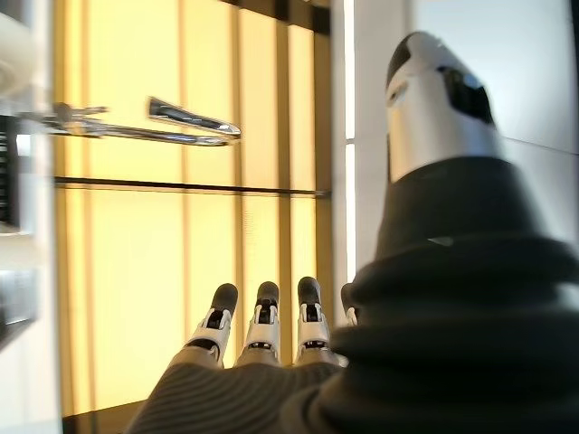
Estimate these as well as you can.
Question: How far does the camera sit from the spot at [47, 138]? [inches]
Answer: 22.7

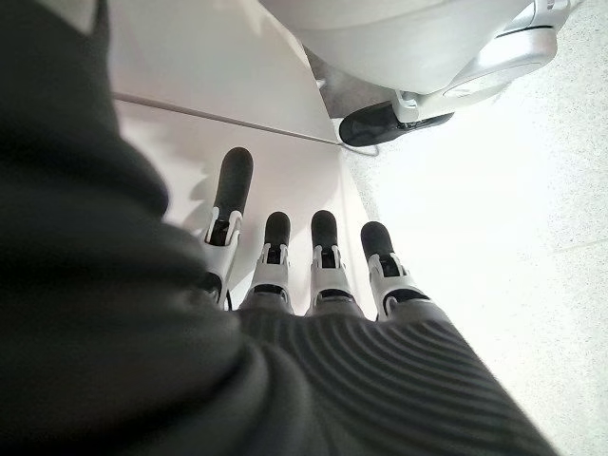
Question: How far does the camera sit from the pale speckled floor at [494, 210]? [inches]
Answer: 18.4

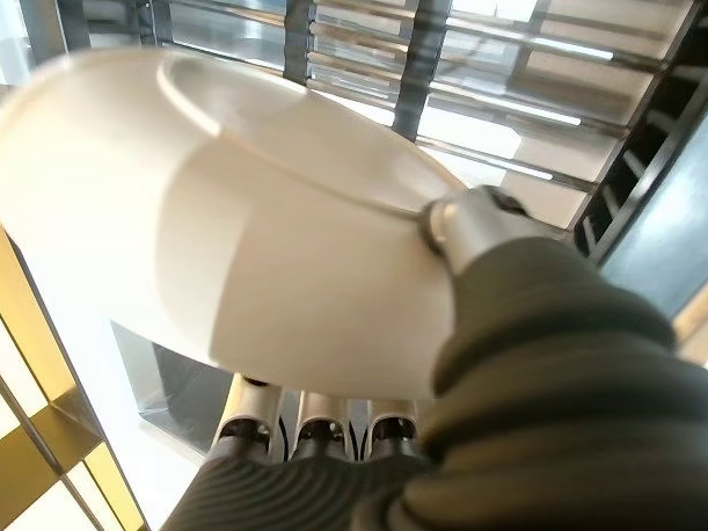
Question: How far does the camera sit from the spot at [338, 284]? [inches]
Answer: 3.2

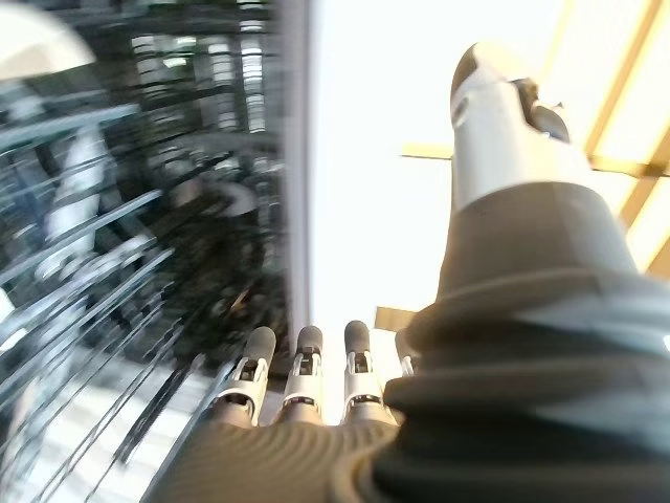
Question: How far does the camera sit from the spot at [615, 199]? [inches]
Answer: 27.7

